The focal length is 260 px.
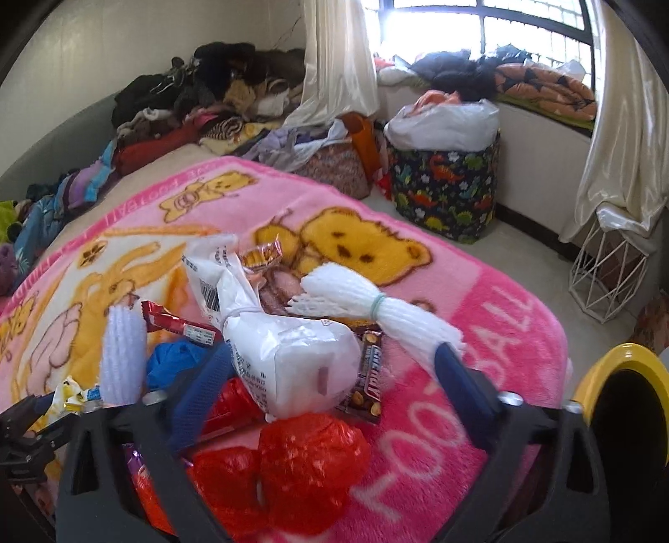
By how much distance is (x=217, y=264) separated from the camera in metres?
0.179

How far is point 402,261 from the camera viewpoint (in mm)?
255

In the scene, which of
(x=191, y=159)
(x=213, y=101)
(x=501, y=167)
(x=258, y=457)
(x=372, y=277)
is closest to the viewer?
(x=258, y=457)

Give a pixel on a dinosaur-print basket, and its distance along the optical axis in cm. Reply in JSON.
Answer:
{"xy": [448, 184], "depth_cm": 90.8}

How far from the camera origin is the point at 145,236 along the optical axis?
356 mm

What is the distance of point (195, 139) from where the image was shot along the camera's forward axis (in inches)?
48.82

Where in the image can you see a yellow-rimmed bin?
[627, 401]

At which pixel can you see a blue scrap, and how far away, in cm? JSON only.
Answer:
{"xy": [176, 359], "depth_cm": 15.2}

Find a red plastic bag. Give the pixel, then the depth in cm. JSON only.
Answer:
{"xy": [293, 464], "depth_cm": 8.8}

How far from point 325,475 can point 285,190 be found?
394 mm

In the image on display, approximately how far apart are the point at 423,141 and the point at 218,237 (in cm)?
91.3

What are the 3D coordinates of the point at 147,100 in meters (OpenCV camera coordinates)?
(-1.133, -1.058, 0.975)

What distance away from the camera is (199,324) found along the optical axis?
180 mm

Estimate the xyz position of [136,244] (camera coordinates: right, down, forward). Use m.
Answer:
(-0.337, -0.048, 0.341)

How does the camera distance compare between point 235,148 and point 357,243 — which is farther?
point 235,148

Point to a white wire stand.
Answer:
[606, 272]

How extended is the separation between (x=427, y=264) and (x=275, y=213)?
0.204m

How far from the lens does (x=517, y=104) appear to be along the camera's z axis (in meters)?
0.779

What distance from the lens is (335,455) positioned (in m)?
0.094

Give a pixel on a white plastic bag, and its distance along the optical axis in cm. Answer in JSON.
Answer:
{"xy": [293, 359], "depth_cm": 10.6}

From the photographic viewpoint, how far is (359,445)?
100mm

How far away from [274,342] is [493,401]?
3.67 inches

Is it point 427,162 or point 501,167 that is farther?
point 501,167
